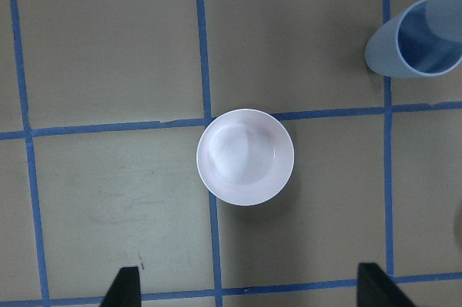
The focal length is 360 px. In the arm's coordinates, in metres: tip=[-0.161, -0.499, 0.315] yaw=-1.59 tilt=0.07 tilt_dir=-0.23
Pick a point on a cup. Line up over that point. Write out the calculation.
Cup: pixel (432, 59)
Where the gripper would land: (226, 177)
Gap right in the picture ≈ 0.238 m
Gap up in the picture ≈ 0.142 m
Picture right, in the arm's axes = (cos(yaw), sin(yaw)) = (cos(-1.59), sin(-1.59)) = (-0.019, -1.000)
Picture up, in the arm's axes = (-sin(yaw), cos(yaw)) = (1.000, -0.019)
Move = gap right * picture right + gap up * picture up = 0.238 * (-0.019, -1.000) + 0.142 * (1.000, -0.019) = (0.137, -0.241) m
Target = tip + move = (-0.161, -0.499) + (0.137, -0.241) = (-0.024, -0.740) m
Distance to move = sqrt(0.137^2 + (-0.241)^2) = 0.277 m
Lined up before the move (within 0.02 m)? 0.277 >= 0.02, so no
